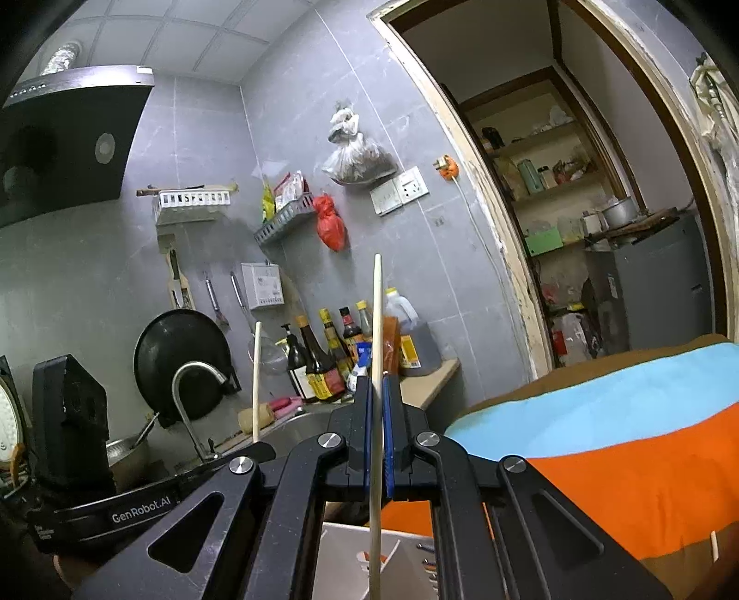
From the camera's point of view, which is nearer: pixel (353, 436) or pixel (517, 366)?
(a) pixel (517, 366)
(b) pixel (353, 436)
b
Tell me the depth offset from pixel (337, 518) to pixel (181, 122).
(a) 44.0 cm
(b) 13.3 cm
(c) 24.2 cm
(d) 7.3 cm
a
How far is pixel (281, 421) from where the picture was taken?
(a) 77.2 cm
(b) 53.8 cm
(c) 37.5 cm
(d) 110.8 cm
a
quick check: pixel (261, 421) or the white holder near (356, 554) closer to cam?
(a) pixel (261, 421)
(b) the white holder near (356, 554)
b
Estimate the distance from the camera to pixel (288, 299).
(a) 102.1 cm
(b) 52.4 cm
(c) 26.9 cm
a
